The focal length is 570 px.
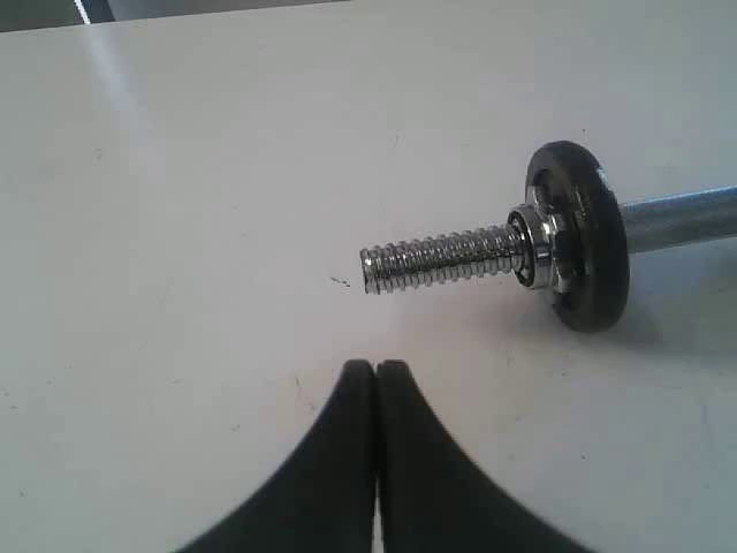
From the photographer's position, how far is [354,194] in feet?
1.16

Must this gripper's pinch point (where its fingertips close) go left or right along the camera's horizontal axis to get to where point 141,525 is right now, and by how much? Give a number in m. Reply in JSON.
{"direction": "left", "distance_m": 0.082}

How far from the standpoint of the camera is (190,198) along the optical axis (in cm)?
35.9

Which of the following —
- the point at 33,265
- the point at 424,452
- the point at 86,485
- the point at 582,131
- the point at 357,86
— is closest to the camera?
the point at 424,452

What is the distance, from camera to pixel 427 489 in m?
0.07

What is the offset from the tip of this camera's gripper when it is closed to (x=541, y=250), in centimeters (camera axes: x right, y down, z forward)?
(6.8, -3.2, 10.5)

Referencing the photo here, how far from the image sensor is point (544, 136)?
0.39 metres

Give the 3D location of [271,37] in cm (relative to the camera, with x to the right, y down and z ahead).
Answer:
(-9.4, -21.2, 56.6)

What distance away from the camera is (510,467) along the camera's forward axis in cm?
21.5

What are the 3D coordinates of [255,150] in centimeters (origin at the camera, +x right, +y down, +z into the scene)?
(-7.8, -7.1, 40.0)

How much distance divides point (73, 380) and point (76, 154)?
0.21 m

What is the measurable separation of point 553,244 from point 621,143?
19.6 centimetres

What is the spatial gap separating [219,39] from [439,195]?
0.34m

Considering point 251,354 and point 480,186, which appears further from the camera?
point 480,186

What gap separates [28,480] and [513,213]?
221 mm

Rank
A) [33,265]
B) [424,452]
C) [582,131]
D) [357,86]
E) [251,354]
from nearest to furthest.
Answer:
[424,452] → [251,354] → [33,265] → [582,131] → [357,86]

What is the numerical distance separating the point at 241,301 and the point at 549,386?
152 mm

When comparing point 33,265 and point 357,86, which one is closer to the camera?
point 33,265

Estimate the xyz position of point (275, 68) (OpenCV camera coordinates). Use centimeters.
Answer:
(-8.0, -16.2, 50.6)

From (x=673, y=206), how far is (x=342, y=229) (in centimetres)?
16.8

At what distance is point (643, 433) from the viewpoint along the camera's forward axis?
224 millimetres

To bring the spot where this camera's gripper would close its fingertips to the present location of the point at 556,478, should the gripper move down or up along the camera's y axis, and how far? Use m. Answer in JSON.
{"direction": "down", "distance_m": 0.052}

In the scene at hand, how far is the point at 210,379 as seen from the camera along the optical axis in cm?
25.2

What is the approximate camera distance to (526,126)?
1.324 ft

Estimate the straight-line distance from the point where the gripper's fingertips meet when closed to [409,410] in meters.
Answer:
0.03

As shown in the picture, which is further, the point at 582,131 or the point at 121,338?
the point at 582,131

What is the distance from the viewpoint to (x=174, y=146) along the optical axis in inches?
16.14
